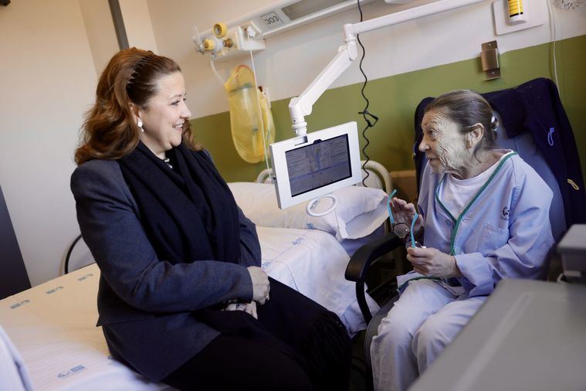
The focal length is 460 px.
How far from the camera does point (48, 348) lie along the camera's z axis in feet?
4.89

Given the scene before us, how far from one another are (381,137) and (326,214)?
532 millimetres

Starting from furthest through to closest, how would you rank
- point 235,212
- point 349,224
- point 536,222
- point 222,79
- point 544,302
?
1. point 222,79
2. point 349,224
3. point 235,212
4. point 536,222
5. point 544,302

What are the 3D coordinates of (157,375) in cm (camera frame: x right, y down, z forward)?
(-36, 47, 122)

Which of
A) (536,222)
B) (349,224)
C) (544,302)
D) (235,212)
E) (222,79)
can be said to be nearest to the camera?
(544,302)

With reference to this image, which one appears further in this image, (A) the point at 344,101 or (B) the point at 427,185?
(A) the point at 344,101

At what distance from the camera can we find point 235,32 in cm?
244

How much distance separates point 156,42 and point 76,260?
1.64 metres

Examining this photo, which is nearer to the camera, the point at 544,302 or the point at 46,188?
the point at 544,302

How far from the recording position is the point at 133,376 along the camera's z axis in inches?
51.1

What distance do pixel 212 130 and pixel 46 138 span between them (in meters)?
1.18

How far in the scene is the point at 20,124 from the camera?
3080 millimetres

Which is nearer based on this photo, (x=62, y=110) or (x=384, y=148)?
(x=384, y=148)

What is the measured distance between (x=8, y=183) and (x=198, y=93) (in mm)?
1370

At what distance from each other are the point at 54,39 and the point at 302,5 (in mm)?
1990

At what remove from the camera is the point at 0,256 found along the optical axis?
2.88 metres

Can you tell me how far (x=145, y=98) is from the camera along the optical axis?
139 centimetres

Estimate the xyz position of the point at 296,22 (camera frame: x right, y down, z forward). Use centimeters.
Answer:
(2, -85, 229)

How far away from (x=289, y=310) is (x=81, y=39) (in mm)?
2869

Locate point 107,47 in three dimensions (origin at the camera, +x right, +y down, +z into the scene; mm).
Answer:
(-1283, -1024, 3219)

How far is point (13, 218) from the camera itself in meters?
3.06

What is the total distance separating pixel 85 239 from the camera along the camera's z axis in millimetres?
1259

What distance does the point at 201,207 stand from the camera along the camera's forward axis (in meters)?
1.42
